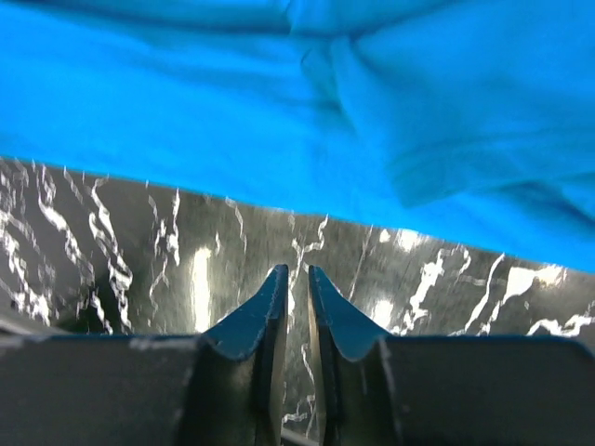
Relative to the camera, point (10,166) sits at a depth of 0.31 metres.
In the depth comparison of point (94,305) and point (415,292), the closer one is point (415,292).
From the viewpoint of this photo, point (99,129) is 0.25 metres away.
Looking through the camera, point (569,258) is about 0.18 metres away.
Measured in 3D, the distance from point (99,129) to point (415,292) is 0.24 metres.
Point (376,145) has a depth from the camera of 0.17 metres.
